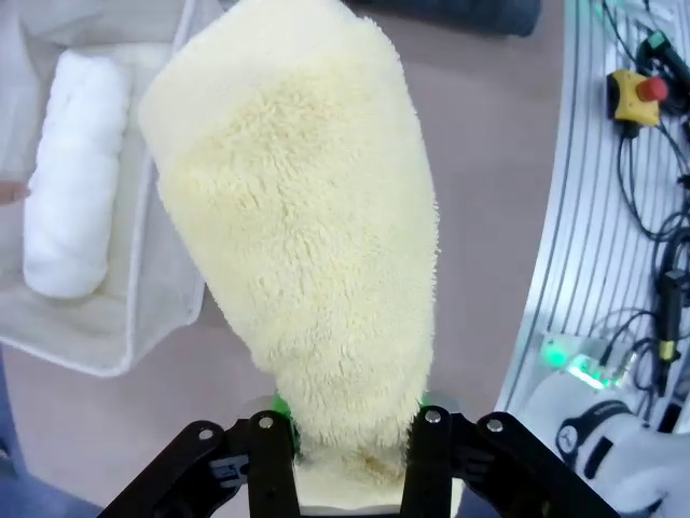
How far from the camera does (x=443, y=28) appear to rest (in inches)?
12.89

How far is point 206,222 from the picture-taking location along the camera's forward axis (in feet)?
0.31

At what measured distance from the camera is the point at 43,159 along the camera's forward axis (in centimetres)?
25.9

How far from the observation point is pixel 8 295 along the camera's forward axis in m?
0.26

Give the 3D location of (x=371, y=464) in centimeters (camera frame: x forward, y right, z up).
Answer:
(11.9, 0.9, -6.6)

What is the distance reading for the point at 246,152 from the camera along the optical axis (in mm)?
88

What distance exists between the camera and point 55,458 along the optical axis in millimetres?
373

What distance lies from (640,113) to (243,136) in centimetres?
62.2

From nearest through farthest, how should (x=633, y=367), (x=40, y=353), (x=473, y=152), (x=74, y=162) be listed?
1. (x=40, y=353)
2. (x=74, y=162)
3. (x=473, y=152)
4. (x=633, y=367)

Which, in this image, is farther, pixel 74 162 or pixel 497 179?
pixel 497 179

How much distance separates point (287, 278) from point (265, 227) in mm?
14

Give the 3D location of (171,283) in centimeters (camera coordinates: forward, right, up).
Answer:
(27.5, -13.0, -1.4)

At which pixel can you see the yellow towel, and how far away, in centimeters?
[307, 248], 9.6 centimeters

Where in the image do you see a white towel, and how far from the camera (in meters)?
[71, 189], 0.265 meters

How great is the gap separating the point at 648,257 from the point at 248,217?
2.288ft

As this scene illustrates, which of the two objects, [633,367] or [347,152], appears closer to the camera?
[347,152]

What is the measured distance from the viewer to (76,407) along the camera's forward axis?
1.194 ft

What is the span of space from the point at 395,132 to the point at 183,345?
1.100 feet

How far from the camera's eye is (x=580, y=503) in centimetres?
6.8
